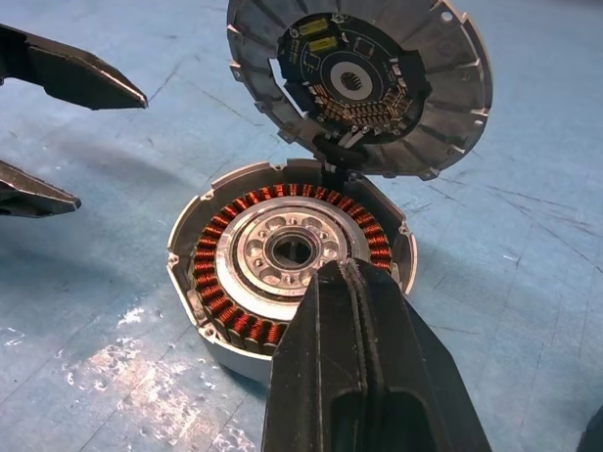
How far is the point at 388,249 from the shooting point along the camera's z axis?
0.154 meters

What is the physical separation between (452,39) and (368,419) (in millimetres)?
90

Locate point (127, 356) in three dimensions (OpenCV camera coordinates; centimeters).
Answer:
(-7.2, 5.4, 15.8)

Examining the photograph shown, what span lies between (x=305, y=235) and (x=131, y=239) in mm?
95

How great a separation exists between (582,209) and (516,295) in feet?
0.262

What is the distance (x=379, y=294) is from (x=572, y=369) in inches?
5.32

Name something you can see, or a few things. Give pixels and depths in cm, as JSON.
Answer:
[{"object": "circuit board", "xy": [358, 76], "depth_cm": 12.6}]

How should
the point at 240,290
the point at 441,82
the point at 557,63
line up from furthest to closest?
the point at 557,63 → the point at 240,290 → the point at 441,82

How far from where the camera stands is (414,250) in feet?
0.475

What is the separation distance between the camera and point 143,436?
141 mm

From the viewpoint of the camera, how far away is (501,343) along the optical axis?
0.165 meters

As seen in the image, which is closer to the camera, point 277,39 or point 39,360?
point 277,39

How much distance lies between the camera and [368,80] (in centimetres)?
12.5

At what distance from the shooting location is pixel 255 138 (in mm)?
249

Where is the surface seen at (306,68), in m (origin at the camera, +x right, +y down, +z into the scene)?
(0.002, -0.055, 0.133)

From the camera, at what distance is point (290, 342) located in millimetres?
70

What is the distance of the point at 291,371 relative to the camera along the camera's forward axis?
63 millimetres

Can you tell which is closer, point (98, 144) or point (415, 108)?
point (415, 108)
